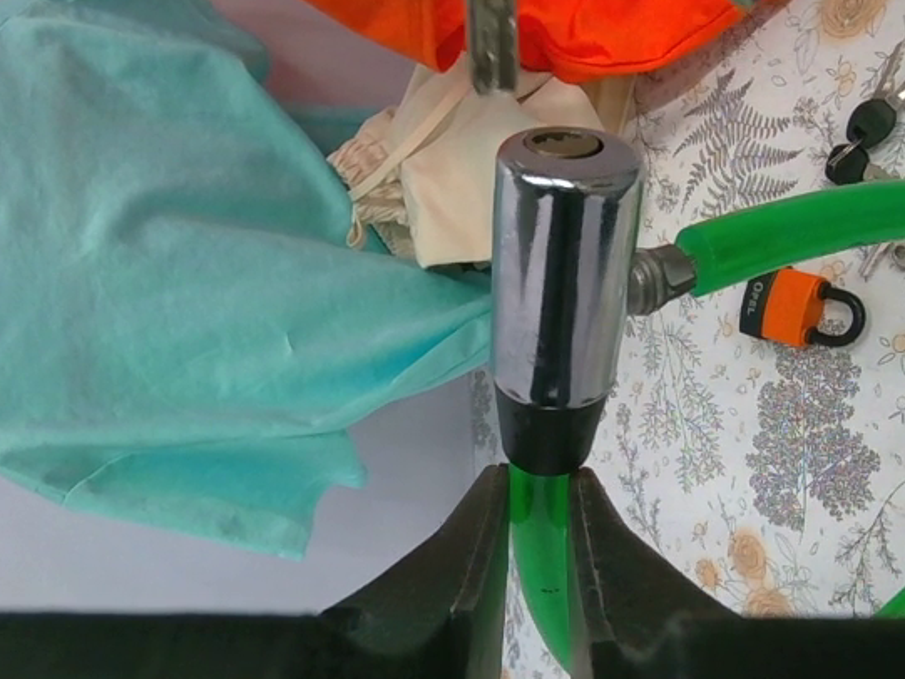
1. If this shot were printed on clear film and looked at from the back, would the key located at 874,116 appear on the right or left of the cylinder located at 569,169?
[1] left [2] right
[1]
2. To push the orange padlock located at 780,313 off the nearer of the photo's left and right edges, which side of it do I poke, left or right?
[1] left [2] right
[1]
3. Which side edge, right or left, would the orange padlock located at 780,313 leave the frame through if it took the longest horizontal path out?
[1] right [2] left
[2]
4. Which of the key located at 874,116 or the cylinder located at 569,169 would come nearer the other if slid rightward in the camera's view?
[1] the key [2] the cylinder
[2]
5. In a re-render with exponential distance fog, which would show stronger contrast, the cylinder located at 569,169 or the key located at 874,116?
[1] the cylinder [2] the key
[1]
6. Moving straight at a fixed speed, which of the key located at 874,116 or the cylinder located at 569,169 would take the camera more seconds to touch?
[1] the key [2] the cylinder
[1]
